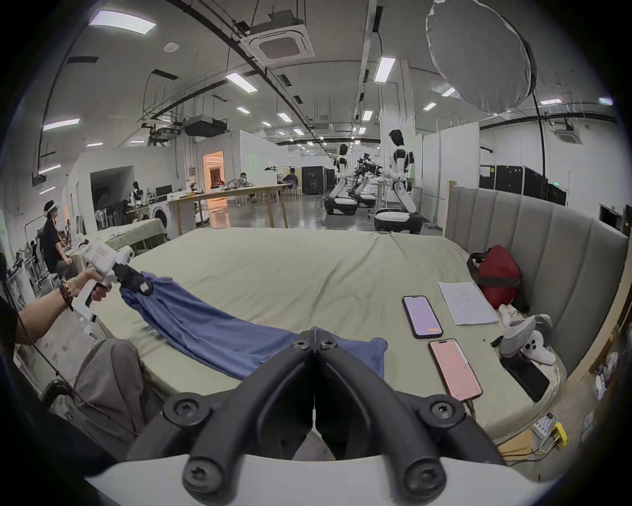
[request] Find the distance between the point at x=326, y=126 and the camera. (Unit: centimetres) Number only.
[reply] 734.8
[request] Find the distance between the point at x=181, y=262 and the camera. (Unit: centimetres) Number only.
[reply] 79.0
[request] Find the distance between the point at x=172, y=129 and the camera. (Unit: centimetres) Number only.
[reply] 473.5
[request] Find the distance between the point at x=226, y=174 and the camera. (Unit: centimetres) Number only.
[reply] 652.6
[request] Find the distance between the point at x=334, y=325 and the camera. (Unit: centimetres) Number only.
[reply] 43.1
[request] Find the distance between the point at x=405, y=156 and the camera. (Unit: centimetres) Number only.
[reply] 203.6
